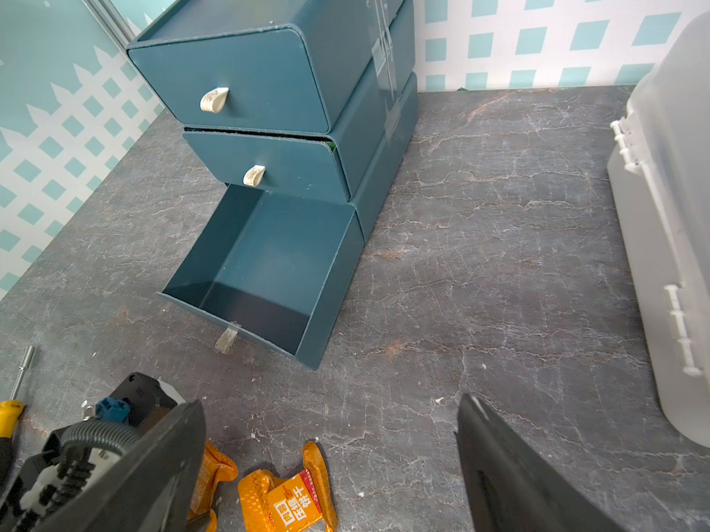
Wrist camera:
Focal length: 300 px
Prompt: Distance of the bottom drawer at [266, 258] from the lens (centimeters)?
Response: 38.3 centimeters

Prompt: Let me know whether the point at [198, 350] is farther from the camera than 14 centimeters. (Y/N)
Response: Y

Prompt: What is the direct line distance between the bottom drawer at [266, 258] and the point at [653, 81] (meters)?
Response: 0.400 meters

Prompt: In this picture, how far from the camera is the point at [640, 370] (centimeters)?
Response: 25.3 centimeters

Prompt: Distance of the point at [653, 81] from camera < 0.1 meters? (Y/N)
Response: N

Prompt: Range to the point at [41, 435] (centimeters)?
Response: 33.0 centimeters

